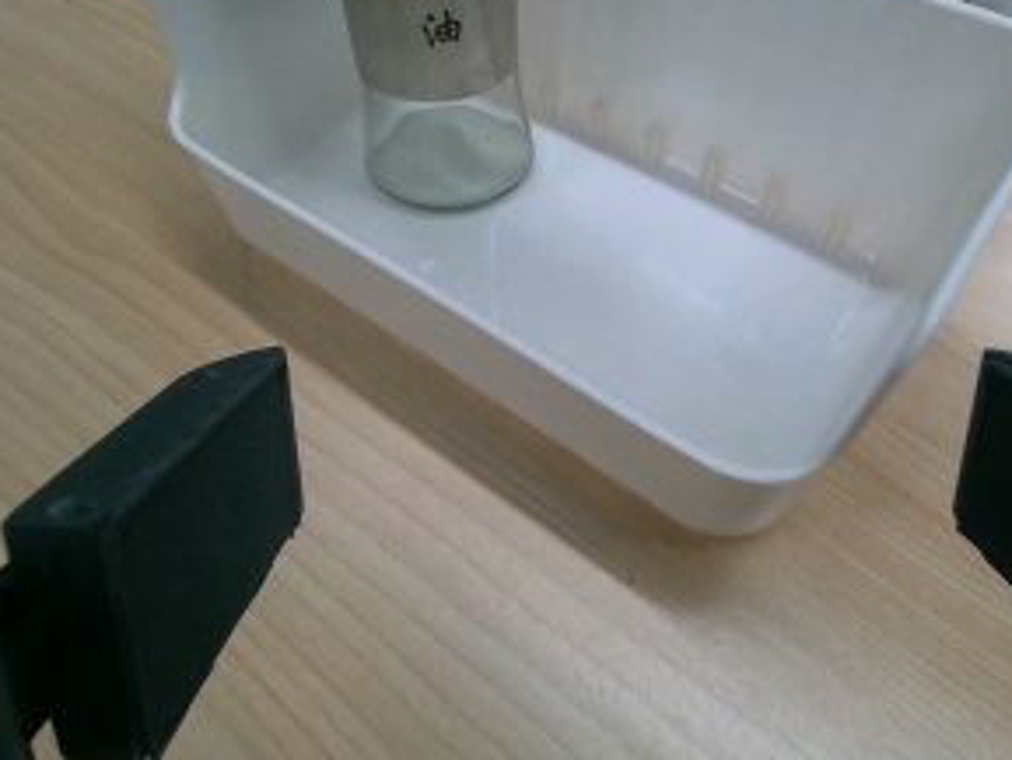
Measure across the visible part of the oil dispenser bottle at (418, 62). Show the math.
True size ≈ 5.0 cm
Opposite edges: (360, 68), (517, 54)
Apparent size = √((517 − 360)² + (68 − 54)²) = 158 px
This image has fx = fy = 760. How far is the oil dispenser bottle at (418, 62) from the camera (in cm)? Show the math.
Distance = focal length × true size / apparent size = 760 × 5.0 / 158 = 24.1 cm
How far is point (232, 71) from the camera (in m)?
0.252
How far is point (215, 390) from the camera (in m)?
0.081
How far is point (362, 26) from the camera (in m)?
0.229
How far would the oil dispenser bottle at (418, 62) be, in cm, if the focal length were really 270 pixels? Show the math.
Distance = focal length × true size / apparent size = 270 × 5.0 / 158 = 8.5 cm
